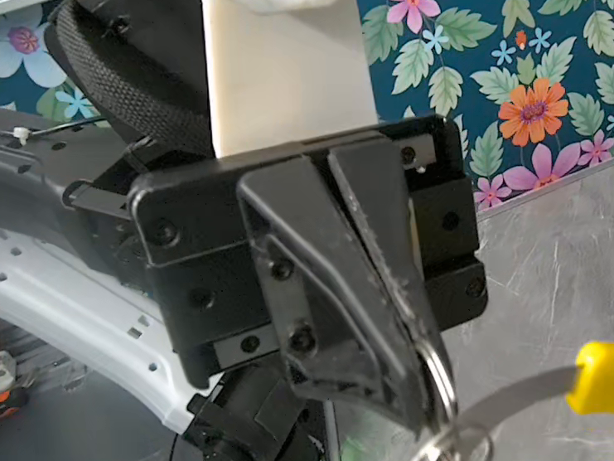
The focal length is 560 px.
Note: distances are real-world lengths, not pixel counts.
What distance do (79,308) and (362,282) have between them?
354 mm

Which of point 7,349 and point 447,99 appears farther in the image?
point 7,349

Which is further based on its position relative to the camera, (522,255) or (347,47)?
(522,255)

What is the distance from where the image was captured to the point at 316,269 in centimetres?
13.9

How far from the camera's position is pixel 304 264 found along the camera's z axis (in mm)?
142

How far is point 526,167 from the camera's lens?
76.8 cm

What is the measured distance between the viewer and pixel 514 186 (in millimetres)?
785

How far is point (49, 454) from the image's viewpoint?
2.357ft

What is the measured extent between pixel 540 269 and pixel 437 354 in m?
0.55

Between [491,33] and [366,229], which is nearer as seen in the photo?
[366,229]

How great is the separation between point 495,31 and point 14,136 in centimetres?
52.3

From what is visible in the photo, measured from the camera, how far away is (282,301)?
0.17 metres

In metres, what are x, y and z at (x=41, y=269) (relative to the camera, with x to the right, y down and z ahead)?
(-0.162, 0.023, 0.446)

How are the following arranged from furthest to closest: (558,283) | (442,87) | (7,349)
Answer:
(7,349) → (442,87) → (558,283)

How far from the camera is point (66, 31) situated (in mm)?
235

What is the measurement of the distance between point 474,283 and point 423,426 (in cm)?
9.1

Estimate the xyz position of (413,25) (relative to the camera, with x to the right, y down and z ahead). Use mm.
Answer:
(126, -231, 661)

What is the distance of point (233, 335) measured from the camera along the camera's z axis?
7.79 inches

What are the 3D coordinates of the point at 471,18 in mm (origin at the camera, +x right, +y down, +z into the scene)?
(199, -245, 658)

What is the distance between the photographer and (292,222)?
0.15 meters

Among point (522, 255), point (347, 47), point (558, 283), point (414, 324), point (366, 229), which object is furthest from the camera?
point (522, 255)

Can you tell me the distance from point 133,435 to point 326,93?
1.933 ft
